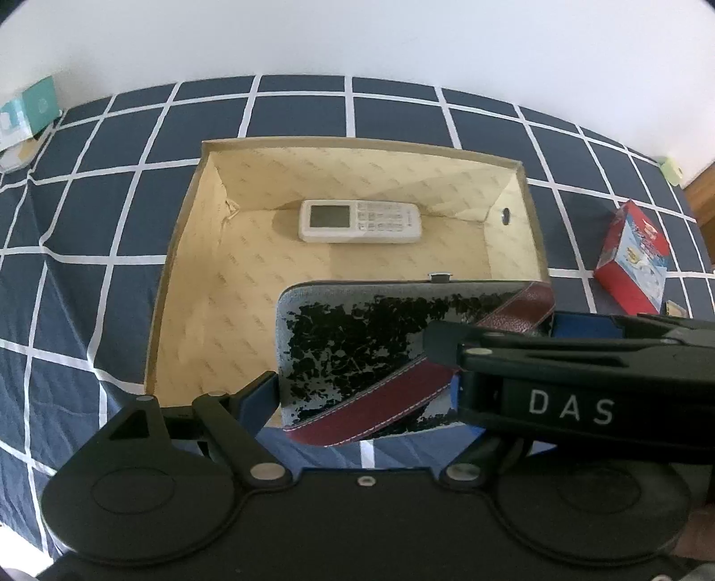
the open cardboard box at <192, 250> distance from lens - 24.8 centimetres
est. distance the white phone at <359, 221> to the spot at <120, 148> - 39.9 centimetres
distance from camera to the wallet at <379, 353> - 13.3 centimetres
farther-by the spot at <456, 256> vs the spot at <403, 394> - 21.8 centimetres
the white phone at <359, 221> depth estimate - 33.2 centimetres
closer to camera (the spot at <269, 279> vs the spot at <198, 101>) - The spot at <269, 279>
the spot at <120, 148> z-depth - 36.2 centimetres
